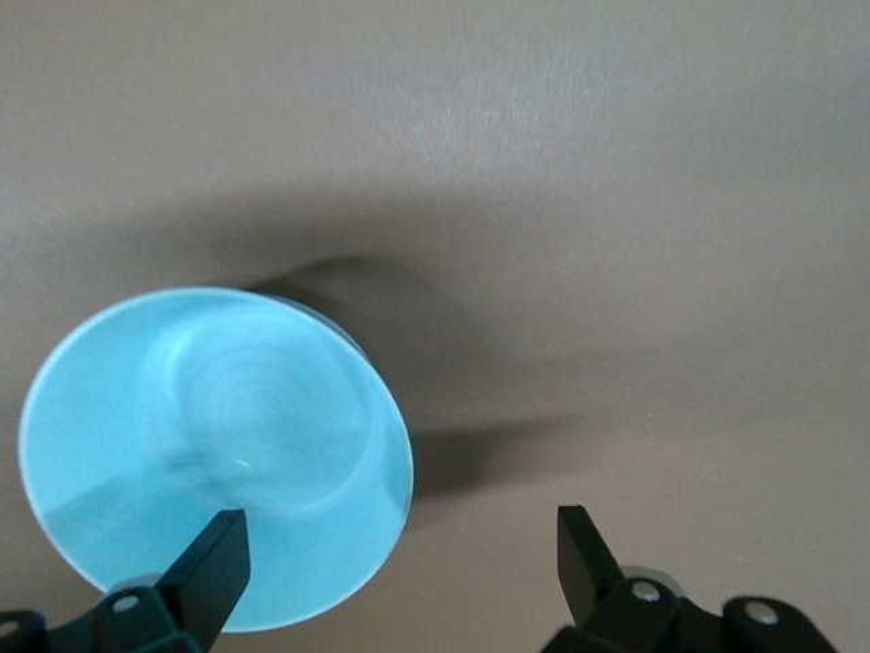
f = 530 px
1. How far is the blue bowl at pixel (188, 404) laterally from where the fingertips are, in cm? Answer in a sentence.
Measured left/right from the fingertips, the blue bowl at pixel (188, 404) sits 8.6 centimeters left.
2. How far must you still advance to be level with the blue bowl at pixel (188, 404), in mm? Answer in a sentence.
Along the gripper's pointing direction, the blue bowl at pixel (188, 404) lies ahead of the fingertips by 44 millimeters.
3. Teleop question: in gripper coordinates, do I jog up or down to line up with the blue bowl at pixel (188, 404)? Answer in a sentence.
To aim directly at the blue bowl at pixel (188, 404), the end effector must shift, in its own frame, up.
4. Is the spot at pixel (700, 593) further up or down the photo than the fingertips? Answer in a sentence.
In the photo, the spot at pixel (700, 593) appears further down.
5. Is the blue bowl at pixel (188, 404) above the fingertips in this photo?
Yes.
